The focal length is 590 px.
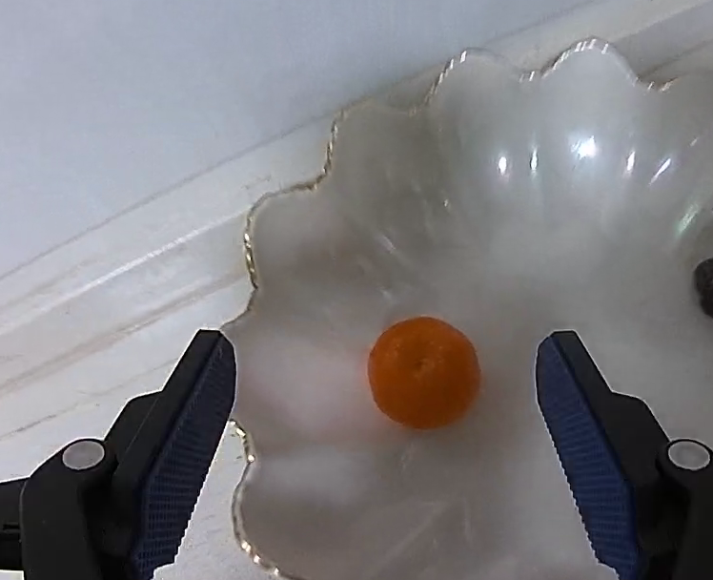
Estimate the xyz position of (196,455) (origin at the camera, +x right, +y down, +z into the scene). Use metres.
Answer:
(-0.028, 0.030, 0.099)

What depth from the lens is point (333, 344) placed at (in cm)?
25.4

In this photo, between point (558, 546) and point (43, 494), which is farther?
point (558, 546)

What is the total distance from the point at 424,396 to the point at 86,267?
17.0 centimetres

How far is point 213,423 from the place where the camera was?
0.354 ft

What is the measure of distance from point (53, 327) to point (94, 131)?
117 millimetres

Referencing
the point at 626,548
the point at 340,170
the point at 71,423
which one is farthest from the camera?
the point at 71,423

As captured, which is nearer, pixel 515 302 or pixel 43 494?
pixel 43 494

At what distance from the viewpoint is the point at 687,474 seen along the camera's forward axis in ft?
0.234

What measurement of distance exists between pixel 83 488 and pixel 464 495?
0.185m

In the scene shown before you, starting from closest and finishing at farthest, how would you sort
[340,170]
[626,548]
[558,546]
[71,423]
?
1. [626,548]
2. [558,546]
3. [340,170]
4. [71,423]

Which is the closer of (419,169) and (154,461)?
(154,461)

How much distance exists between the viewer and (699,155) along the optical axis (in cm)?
24.4

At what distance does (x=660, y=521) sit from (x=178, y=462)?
73mm

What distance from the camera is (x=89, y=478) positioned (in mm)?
76

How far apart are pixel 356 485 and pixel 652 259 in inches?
6.83

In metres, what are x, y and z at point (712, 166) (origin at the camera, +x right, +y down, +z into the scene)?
(0.172, -0.054, 0.242)

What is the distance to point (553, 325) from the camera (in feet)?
0.854

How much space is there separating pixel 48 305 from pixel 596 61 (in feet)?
0.973

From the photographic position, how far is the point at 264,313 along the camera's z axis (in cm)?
23.0

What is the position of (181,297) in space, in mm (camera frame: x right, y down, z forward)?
(-92, 6, 300)

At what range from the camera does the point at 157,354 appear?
294 millimetres

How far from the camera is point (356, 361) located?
0.840ft
